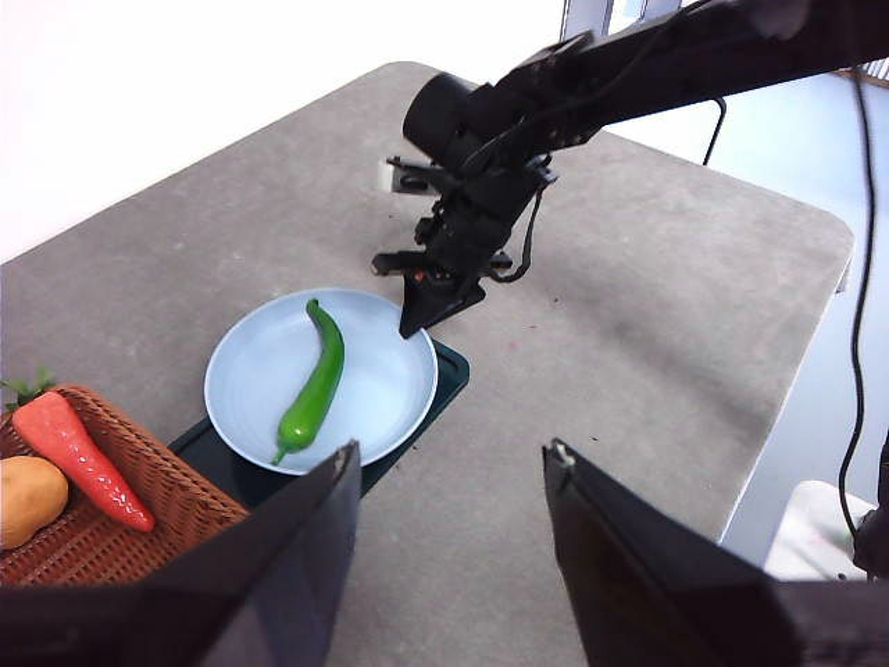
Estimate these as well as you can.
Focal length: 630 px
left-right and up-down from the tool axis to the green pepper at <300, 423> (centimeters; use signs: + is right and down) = (-13, 19)
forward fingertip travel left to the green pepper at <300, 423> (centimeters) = 37
